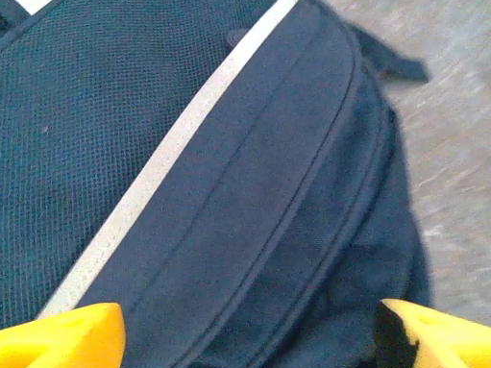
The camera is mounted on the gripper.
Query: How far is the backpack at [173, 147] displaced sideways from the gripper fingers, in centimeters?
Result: left 3.2 cm
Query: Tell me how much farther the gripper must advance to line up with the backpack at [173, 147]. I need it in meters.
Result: 0.085 m
